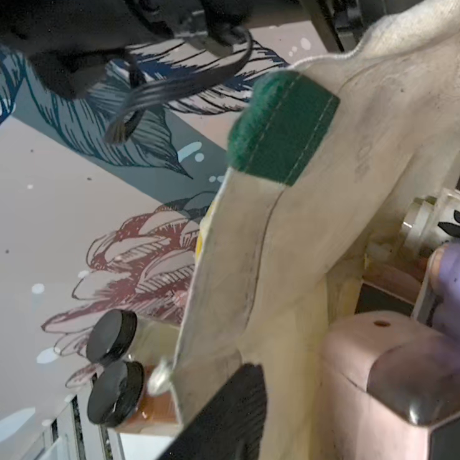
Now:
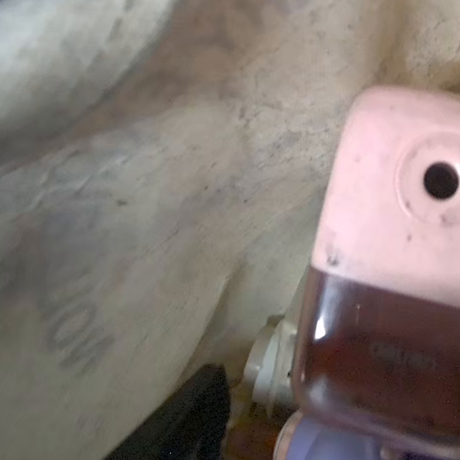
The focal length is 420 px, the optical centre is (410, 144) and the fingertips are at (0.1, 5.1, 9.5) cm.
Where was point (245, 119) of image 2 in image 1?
out of view
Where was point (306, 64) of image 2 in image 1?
out of view
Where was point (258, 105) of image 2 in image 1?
out of view
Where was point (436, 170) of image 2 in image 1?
out of view
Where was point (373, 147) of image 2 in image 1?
out of view
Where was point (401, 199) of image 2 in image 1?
out of view
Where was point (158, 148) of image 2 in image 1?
[426, 64]
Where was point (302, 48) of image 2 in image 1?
out of view
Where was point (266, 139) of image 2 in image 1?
out of view
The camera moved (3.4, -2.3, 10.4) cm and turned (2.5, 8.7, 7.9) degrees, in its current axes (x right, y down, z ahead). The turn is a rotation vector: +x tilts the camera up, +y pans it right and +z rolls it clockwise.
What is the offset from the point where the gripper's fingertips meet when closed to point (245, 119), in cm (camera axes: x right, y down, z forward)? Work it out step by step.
Match in image 1: out of view, so can't triangulate
Depth by eye ≈ 11.4 cm
Right of the camera = (x - centre x) · depth / focal length = (245 - 410) · 11.4 / 420 = -4.5 cm
Down from the camera = (y - centre y) · depth / focal length = (119 - 144) · 11.4 / 420 = -0.7 cm
From the fingertips = (right, down, depth) - fingertips = (-4.5, -0.7, 11.4) - (0.1, 5.1, 9.5) = (-4.6, -5.8, 1.9) cm
Between the fingers? no
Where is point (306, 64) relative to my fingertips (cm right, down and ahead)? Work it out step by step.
Match in image 1: out of view, so can't triangulate
Depth by eye ≈ 10.9 cm
Right of the camera ≈ -2.7 cm
Down from the camera ≈ -1.9 cm
From the fingertips = (right, down, depth) - fingertips = (-2.7, -1.9, 10.9) - (0.1, 5.1, 9.5) = (-2.8, -7.0, 1.4) cm
Between the fingers? no
